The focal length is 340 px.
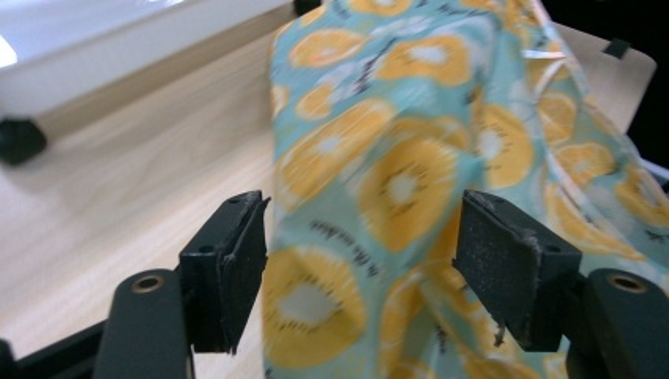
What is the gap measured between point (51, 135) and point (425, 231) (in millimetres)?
275

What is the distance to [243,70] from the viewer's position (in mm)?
315

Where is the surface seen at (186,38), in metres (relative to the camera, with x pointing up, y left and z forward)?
(0.124, 0.121, 0.280)

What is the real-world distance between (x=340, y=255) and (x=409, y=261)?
0.02 m

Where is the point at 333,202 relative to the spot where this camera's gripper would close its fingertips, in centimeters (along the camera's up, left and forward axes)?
(0.3, 1.0, 0.7)

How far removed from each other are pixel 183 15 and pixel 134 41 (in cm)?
4.4

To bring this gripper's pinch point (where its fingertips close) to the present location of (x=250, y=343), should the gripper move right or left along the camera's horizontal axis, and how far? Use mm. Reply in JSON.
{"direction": "left", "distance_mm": 53}

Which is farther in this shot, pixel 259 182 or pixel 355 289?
pixel 259 182

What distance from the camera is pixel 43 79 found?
0.21 meters

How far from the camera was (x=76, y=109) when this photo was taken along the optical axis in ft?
0.85

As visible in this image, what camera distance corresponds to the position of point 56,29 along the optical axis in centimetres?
28.5

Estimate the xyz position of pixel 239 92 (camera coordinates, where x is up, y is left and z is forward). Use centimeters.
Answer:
(8.4, 8.3, 29.6)

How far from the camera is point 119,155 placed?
0.789ft

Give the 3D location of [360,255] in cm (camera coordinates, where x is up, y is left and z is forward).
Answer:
(-2.3, -0.9, 11.9)

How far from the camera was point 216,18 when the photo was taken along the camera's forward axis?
0.29m

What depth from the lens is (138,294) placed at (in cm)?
6.2

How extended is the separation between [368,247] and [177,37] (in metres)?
0.25

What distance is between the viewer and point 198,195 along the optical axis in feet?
0.75

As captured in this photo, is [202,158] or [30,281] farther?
[202,158]

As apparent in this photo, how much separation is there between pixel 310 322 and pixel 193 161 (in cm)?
17.1

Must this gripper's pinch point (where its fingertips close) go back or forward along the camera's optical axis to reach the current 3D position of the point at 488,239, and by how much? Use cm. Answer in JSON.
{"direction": "back", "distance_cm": 2.9}

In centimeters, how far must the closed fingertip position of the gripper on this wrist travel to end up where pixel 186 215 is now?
14.7

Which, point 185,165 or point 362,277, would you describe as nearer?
point 362,277

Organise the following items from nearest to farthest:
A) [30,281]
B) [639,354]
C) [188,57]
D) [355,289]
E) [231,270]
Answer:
[639,354], [231,270], [355,289], [30,281], [188,57]

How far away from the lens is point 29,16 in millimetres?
290

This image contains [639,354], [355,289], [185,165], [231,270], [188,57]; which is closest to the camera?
[639,354]

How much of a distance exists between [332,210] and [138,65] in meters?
0.23
